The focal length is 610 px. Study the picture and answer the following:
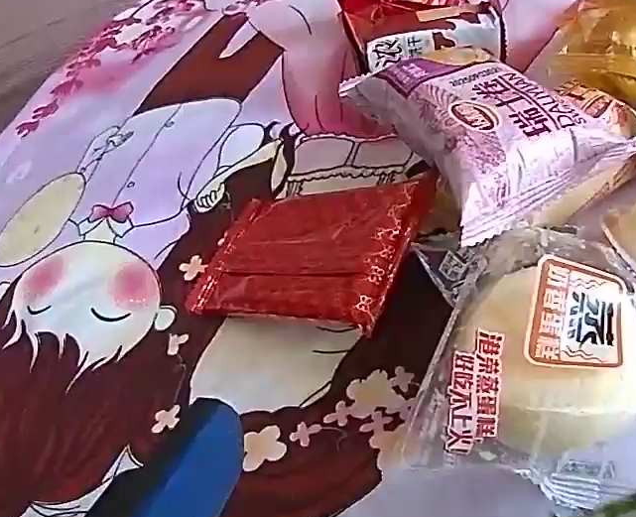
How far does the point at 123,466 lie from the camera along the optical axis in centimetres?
21.5

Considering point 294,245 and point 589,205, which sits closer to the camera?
point 589,205

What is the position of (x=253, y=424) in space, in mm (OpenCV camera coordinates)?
(-25, 57, 210)

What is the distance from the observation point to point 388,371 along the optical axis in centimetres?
20.4

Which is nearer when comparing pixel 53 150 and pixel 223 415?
pixel 223 415

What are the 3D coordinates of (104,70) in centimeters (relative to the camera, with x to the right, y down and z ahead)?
(-16.4, -13.1, 41.6)

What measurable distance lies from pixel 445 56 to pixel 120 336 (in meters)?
0.176

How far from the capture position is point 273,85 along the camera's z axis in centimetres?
32.4

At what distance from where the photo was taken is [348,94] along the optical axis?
231mm

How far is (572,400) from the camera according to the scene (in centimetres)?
13.7

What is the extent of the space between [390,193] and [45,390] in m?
0.173

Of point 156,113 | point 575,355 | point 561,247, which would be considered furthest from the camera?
point 156,113

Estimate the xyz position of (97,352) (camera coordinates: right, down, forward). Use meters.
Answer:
(-0.098, 0.040, 0.253)

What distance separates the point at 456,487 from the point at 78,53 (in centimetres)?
43.5

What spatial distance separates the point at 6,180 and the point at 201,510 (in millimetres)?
335

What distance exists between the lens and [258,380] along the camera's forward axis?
0.725 feet

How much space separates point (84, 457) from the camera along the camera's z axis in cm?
22.1

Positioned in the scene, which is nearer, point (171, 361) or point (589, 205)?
point (589, 205)

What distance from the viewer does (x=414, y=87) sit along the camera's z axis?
19.7cm

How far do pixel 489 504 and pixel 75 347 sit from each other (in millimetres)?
186

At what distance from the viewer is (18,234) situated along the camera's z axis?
0.316 metres

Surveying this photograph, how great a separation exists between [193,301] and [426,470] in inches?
4.91

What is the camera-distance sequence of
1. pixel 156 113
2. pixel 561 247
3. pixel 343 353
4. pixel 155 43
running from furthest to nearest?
pixel 155 43 > pixel 156 113 > pixel 343 353 > pixel 561 247
